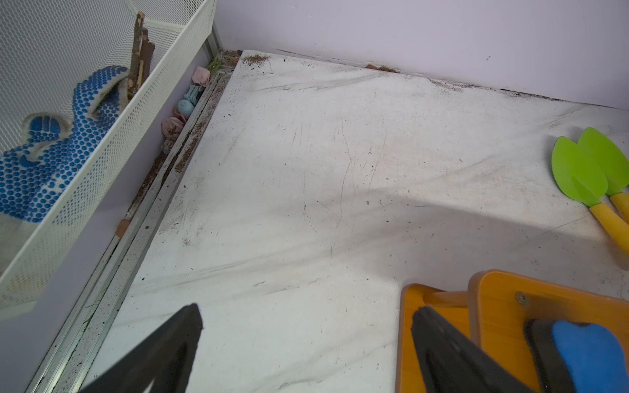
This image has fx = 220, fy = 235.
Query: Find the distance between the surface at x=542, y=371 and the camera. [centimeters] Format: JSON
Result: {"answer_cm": 13.6}
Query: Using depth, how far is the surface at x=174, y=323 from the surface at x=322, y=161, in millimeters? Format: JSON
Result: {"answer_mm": 313}
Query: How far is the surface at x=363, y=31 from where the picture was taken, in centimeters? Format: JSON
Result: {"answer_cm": 41.3}
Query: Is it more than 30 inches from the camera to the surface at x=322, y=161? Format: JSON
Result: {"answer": false}
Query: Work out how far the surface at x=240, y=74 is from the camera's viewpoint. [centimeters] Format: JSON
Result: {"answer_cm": 45.4}
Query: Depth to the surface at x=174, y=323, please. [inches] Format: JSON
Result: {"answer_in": 3.2}
